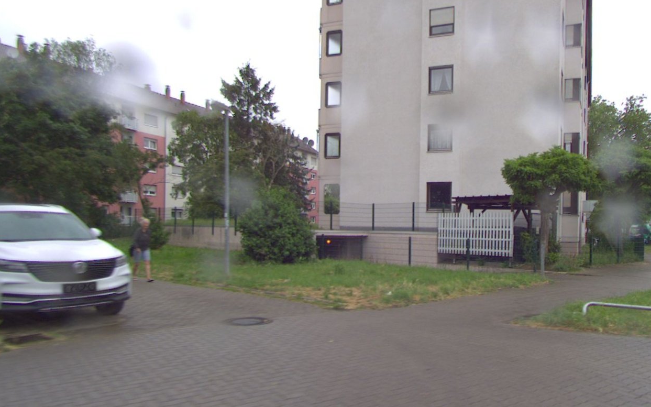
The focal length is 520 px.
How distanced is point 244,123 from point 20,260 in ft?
153

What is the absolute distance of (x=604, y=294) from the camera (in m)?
10.0

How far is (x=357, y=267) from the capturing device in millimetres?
16111

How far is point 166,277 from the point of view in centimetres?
1512

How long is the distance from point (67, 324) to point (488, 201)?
1778 centimetres

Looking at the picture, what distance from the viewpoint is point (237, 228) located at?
1928cm

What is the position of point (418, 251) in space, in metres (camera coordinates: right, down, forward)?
(4.01, 1.97, 21.86)

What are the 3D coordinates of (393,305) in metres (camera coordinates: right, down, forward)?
(1.32, 1.88, 9.83)

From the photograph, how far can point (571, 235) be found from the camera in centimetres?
2565

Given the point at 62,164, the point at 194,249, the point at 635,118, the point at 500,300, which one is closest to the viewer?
the point at 500,300

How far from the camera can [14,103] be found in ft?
113

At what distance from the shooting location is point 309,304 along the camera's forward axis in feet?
33.4

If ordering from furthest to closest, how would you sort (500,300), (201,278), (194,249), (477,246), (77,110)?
(77,110) > (194,249) > (477,246) > (201,278) > (500,300)

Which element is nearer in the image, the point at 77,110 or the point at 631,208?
the point at 631,208

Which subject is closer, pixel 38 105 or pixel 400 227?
pixel 400 227

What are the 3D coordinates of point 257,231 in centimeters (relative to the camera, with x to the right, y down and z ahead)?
(-235, 98, 1885)

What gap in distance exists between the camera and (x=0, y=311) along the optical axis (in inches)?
289

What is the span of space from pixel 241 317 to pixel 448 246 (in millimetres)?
13979

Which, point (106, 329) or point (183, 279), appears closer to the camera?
point (106, 329)

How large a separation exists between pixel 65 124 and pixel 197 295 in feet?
94.6

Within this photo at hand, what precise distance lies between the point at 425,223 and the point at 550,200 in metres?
8.06

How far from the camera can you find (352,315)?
8.66 metres

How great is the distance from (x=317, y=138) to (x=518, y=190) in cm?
1417
